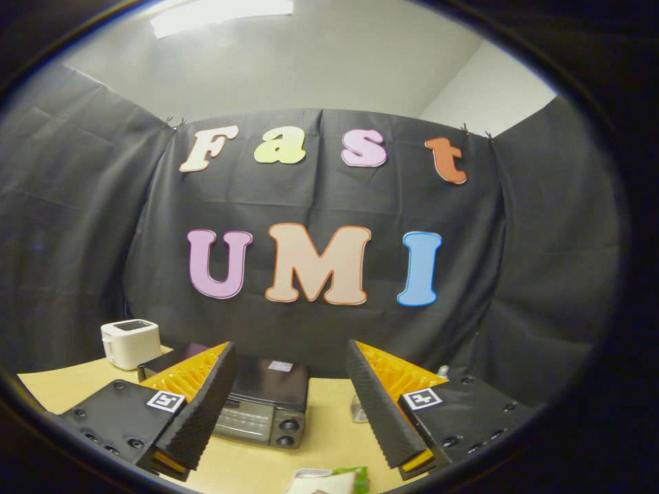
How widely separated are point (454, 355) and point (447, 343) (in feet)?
0.328

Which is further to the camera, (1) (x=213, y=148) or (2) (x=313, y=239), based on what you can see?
(1) (x=213, y=148)

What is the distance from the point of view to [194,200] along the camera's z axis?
2.703 feet

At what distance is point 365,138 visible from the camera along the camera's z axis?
856 millimetres

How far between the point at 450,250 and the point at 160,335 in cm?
128.5

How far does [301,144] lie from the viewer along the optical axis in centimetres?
85.6

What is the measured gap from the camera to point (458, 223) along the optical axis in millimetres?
784

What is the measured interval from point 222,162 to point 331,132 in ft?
1.658

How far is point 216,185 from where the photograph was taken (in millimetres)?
833

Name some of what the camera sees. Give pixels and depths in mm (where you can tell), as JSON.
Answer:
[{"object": "pale wooden desk", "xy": [325, 445]}, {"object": "white plastic toaster", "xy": [130, 343], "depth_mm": 425}, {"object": "black box-shaped toaster oven", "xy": [263, 401], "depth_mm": 284}, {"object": "food", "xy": [336, 480]}]

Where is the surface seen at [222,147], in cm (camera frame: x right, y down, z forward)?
(-48.4, -54.7, 87.5)

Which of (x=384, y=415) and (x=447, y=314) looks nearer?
(x=384, y=415)

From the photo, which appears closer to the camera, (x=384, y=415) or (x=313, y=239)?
(x=384, y=415)

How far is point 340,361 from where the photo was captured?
71.9 cm

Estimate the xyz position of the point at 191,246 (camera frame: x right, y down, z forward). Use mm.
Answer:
(-556, -7, 789)

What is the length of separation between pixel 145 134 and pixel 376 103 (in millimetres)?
1713

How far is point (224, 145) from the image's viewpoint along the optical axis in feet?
2.880

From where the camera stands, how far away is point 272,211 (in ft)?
2.613
